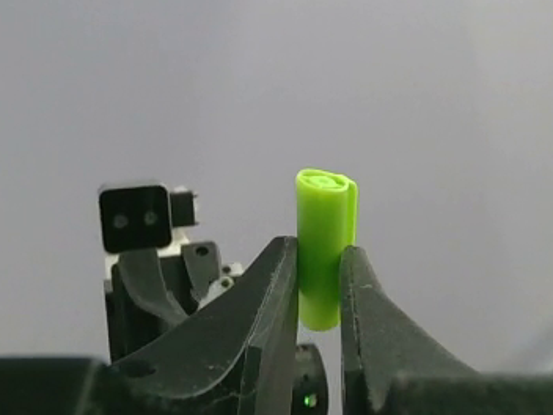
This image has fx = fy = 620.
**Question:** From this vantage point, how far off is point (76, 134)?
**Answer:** ~70.4 cm

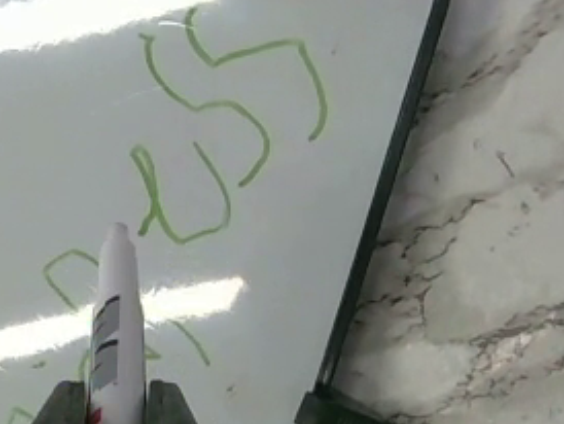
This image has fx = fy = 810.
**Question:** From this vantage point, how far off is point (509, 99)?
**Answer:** ~30.8 cm

